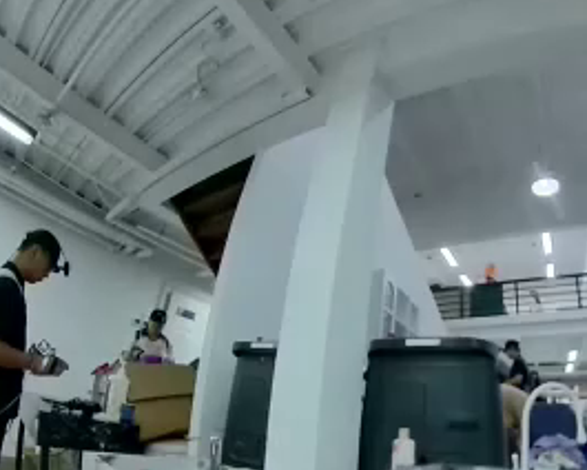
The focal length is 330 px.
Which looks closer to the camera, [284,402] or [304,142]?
[284,402]

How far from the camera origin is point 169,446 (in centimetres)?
175.5

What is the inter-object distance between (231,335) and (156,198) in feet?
6.78

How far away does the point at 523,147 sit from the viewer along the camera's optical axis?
4525mm

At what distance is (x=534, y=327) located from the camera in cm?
499.3

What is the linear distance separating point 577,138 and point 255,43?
4.97 meters

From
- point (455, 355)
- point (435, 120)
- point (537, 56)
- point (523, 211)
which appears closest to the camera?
point (455, 355)

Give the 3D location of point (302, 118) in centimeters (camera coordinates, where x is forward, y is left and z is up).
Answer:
(220.0, -3.1, 73.5)

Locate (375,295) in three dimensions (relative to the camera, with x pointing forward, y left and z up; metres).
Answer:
(2.715, -0.660, -0.501)

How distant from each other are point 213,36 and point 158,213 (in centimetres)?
215.4

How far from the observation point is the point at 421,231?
644.8 centimetres

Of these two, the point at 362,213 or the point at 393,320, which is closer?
the point at 362,213

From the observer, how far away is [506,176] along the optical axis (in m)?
5.14

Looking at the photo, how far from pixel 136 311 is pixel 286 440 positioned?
405.3 cm

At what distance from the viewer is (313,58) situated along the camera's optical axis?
6.797 feet

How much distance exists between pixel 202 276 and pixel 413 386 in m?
4.51

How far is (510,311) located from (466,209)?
7.605 ft

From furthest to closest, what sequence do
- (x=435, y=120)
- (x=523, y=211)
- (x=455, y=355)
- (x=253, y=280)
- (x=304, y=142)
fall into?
(x=523, y=211) > (x=435, y=120) > (x=304, y=142) > (x=253, y=280) > (x=455, y=355)

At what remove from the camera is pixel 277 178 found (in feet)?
7.85

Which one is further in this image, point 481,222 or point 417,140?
point 481,222

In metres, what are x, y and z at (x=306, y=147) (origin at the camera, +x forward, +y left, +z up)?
(2.482, -0.077, 0.622)

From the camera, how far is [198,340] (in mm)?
4877

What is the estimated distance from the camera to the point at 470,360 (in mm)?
1029
